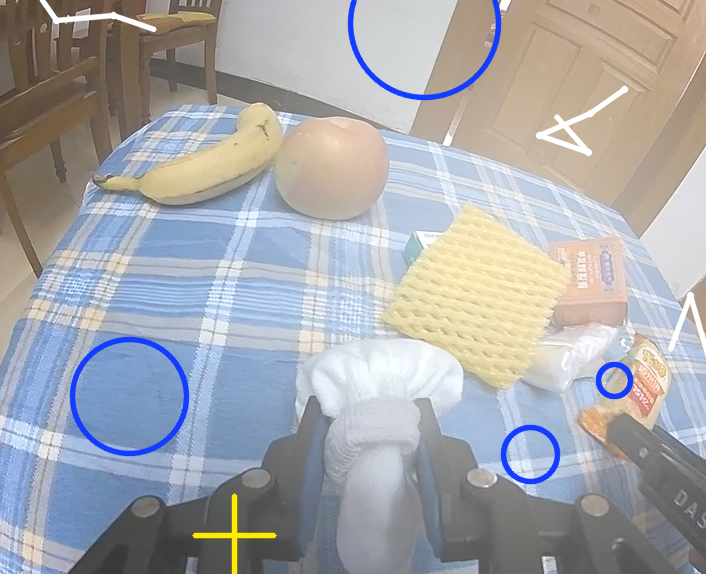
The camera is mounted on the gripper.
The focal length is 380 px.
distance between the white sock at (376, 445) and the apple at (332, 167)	15 cm
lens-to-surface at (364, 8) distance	112 cm
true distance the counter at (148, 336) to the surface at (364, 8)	144 cm
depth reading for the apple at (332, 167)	20 cm
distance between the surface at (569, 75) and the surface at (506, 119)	37 cm
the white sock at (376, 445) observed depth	9 cm
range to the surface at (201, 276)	19 cm
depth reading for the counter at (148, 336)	16 cm
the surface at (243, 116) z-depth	27 cm
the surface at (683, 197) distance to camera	91 cm
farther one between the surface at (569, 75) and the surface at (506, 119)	the surface at (506, 119)
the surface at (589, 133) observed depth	121 cm
